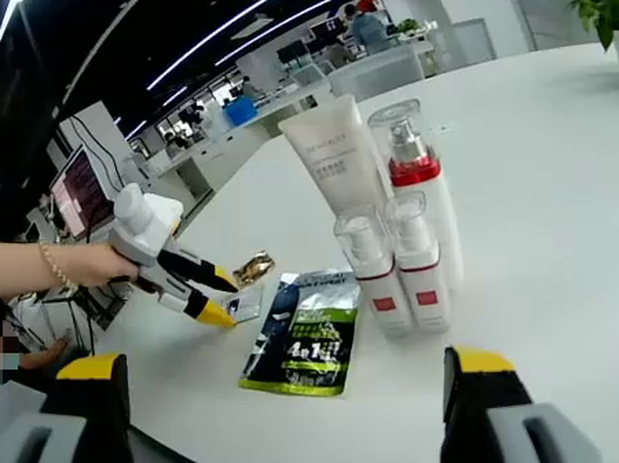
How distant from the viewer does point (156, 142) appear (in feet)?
15.579

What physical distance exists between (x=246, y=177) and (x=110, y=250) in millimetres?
646

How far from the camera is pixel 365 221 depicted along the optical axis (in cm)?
17.7

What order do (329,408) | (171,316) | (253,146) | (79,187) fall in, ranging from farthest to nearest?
(253,146) > (79,187) > (171,316) > (329,408)

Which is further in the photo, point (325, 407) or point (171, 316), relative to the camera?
point (171, 316)

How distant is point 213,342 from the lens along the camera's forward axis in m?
0.331

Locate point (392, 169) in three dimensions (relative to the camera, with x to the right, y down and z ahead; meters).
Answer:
(0.058, -0.042, 0.190)

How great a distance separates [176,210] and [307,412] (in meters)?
0.250

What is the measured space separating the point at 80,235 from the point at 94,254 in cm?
63.9

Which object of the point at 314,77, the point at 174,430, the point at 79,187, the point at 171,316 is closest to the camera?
the point at 174,430

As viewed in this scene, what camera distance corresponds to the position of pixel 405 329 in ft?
0.698

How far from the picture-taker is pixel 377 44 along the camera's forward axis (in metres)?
3.159

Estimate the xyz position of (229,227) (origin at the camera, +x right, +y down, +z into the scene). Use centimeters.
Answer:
(-17.8, -0.9, 62.5)

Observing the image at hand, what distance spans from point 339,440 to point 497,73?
3.160 feet

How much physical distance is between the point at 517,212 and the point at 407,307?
0.606 ft

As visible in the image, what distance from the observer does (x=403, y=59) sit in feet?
3.242

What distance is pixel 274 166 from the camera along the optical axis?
0.847m

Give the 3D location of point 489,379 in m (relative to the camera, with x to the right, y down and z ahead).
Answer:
(0.057, 0.046, 0.069)

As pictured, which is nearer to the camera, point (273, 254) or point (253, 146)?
point (273, 254)

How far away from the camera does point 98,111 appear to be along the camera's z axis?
10.579 ft

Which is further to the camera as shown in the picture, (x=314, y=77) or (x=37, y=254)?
(x=314, y=77)

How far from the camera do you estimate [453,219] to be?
7.83 inches

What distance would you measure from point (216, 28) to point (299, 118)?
481.1cm
